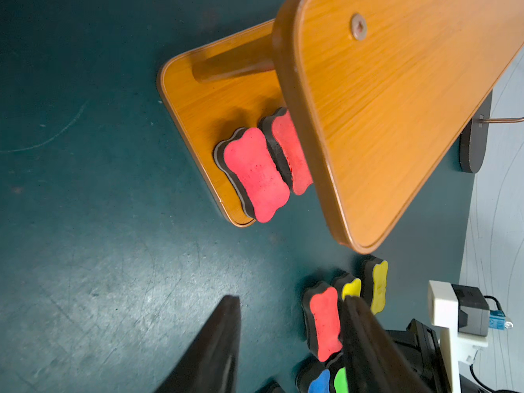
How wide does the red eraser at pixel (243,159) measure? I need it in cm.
3.6 cm
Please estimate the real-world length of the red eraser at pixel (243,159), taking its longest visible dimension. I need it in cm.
6.6 cm
